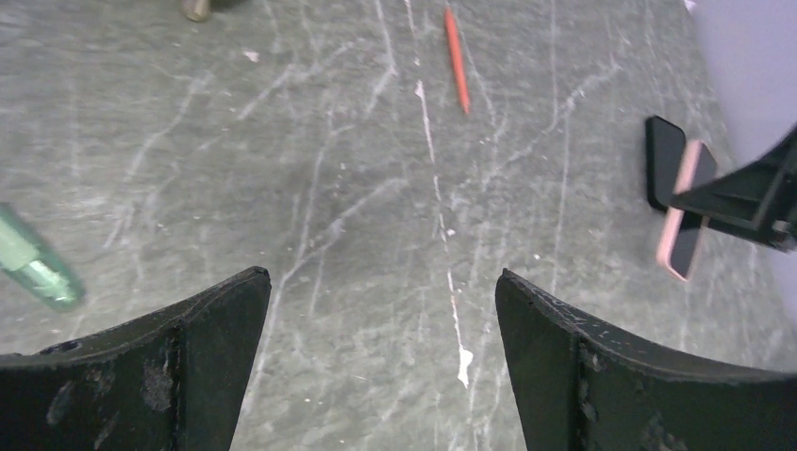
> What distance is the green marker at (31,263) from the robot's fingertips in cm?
27.1
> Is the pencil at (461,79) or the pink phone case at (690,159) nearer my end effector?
pencil
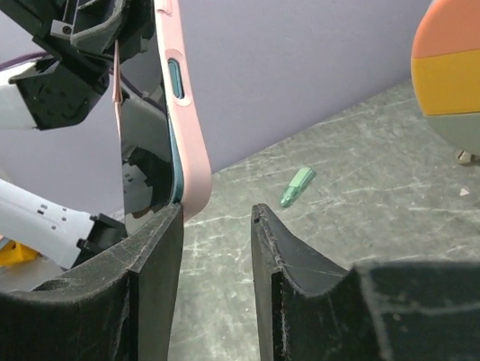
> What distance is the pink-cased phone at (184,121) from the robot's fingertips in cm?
3.9
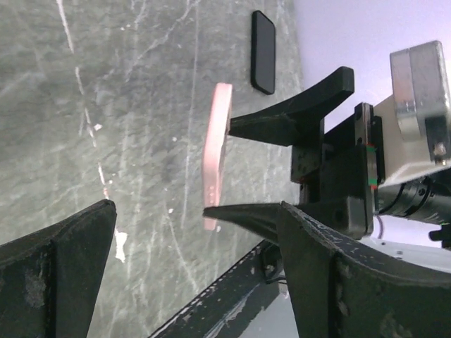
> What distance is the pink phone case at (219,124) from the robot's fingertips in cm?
7.1
